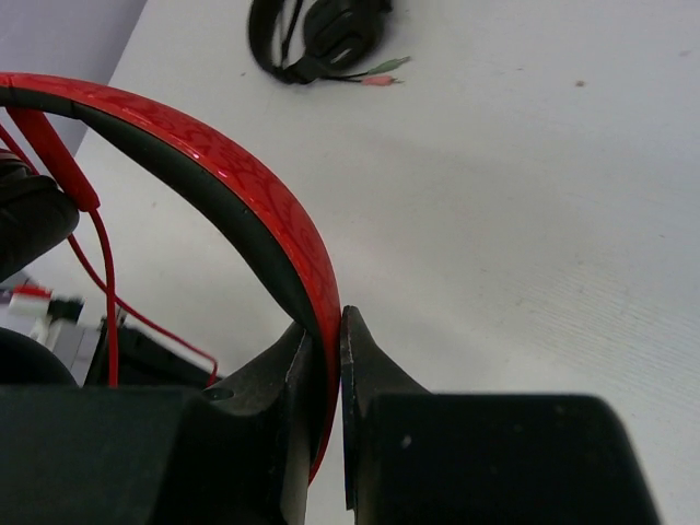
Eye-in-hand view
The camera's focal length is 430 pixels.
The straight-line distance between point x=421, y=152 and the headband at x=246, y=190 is 34.7 centimeters.
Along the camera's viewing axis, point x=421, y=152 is 42.3 centimeters out.
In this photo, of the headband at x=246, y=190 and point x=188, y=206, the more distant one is point x=188, y=206.
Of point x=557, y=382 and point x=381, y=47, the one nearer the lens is point x=557, y=382.
